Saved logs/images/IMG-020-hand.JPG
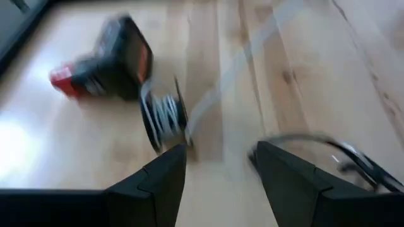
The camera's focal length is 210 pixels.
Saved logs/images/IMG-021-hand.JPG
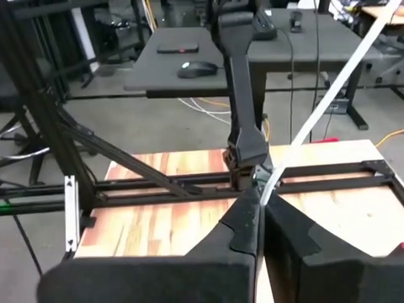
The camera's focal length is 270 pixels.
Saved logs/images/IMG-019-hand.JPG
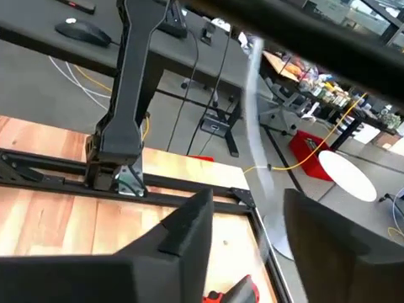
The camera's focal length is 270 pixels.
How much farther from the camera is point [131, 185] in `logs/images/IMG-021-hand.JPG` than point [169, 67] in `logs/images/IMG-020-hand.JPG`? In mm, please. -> 410 mm.
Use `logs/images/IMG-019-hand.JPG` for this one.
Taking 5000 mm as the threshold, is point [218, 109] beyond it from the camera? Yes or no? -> No.
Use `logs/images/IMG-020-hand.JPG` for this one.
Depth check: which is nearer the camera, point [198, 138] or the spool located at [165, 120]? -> The spool located at [165, 120].
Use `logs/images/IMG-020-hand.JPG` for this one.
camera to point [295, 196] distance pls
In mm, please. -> Roughly 70 mm.
